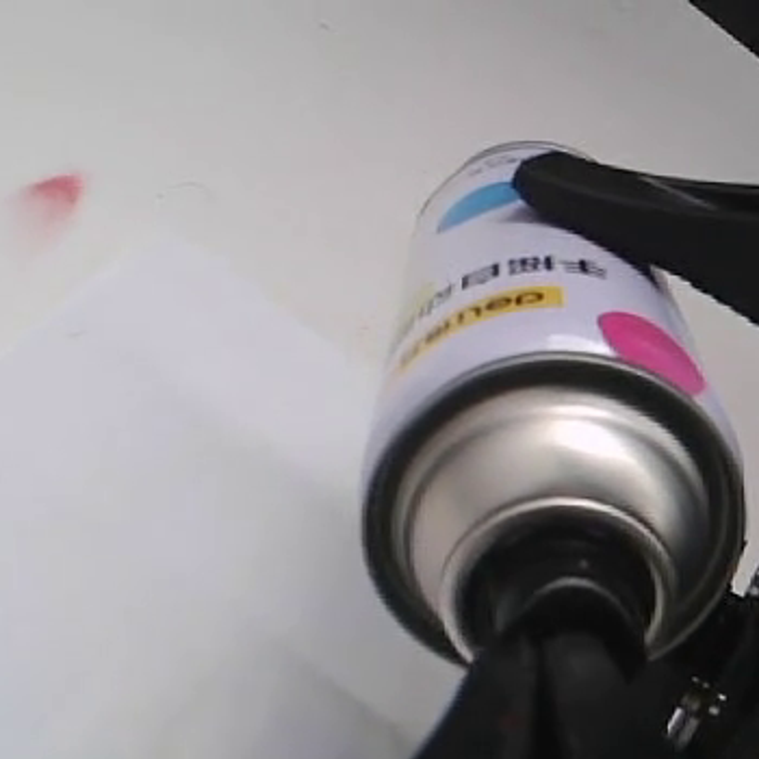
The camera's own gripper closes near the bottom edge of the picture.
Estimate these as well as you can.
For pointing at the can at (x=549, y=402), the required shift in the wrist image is up.
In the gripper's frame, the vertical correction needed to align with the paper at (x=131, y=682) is 6.4 centimeters down.
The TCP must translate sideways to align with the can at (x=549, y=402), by 0.1 centimeters right.
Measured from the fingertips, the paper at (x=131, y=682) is 16.6 centimeters away.
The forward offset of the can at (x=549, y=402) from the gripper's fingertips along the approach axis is 3.7 centimeters.
